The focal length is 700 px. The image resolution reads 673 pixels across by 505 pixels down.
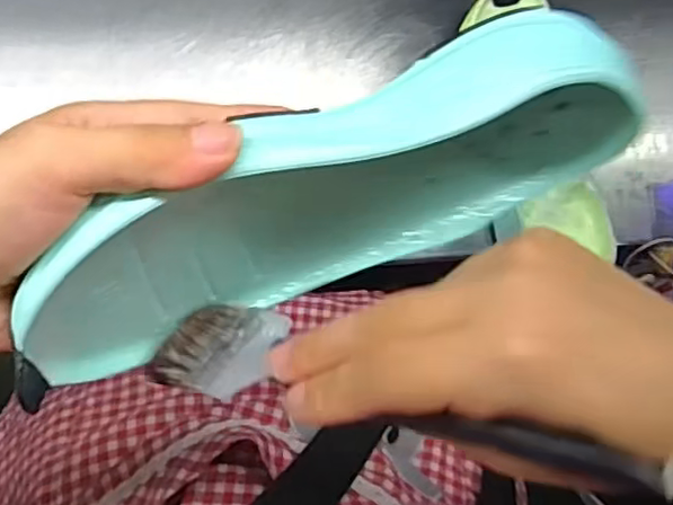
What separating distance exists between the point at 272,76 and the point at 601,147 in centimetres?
30.1

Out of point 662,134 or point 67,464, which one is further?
point 662,134

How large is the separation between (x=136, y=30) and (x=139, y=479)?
316mm

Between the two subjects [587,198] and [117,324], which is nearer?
[117,324]

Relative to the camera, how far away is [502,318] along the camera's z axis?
18.3cm

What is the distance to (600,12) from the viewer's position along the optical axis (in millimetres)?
581

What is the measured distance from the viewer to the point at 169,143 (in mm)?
190

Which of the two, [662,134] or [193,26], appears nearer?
[193,26]

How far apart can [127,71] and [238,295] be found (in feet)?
0.966

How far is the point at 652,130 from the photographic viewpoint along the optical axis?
0.585m

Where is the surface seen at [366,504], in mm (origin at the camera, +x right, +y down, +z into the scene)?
(14, 134, 384)

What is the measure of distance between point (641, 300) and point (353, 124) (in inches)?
3.92

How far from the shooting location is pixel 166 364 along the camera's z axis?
0.841 feet

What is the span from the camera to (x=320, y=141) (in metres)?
0.217

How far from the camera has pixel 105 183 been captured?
18.6 centimetres

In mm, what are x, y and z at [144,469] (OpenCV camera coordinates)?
(-106, 118, 381)

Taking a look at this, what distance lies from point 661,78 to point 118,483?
1.703 ft

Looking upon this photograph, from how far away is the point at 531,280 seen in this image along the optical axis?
0.195 metres

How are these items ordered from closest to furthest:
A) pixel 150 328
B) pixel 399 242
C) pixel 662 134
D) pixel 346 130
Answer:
pixel 346 130 < pixel 150 328 < pixel 399 242 < pixel 662 134

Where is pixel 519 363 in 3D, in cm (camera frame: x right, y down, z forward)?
(4.4, 2.7, 17.8)

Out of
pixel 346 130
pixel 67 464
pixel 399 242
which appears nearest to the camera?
pixel 346 130

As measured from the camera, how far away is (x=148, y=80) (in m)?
0.496

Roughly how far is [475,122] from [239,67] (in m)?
0.332
